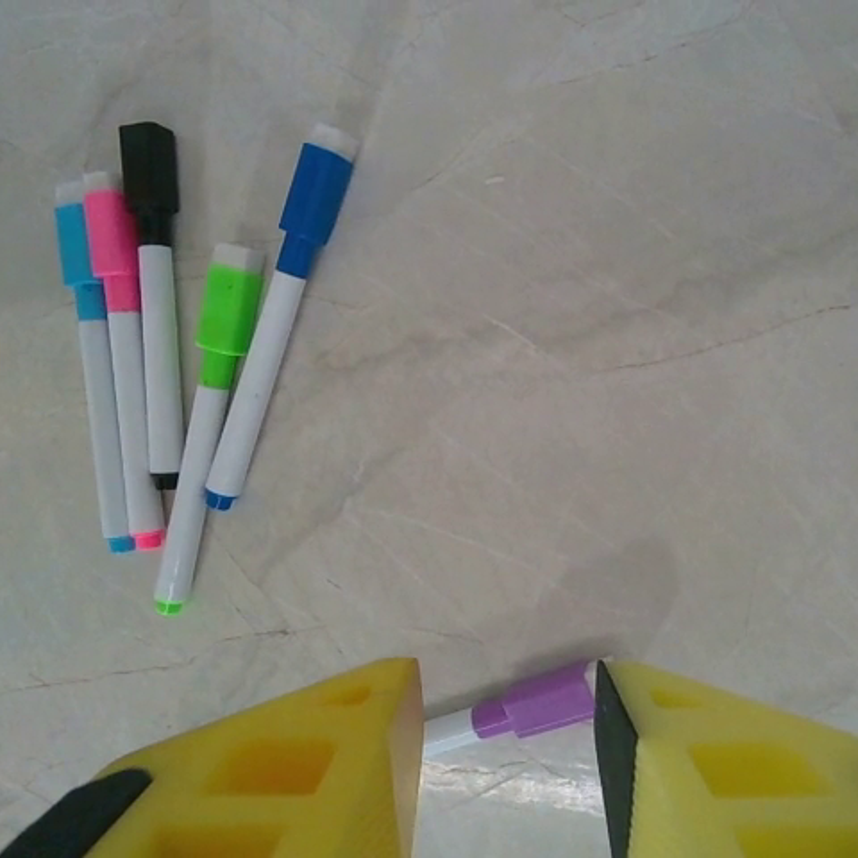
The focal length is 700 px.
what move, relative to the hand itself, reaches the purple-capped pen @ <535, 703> 0.8 centimetres to the right; 7.5 centimetres down; 6.8 centimetres forward
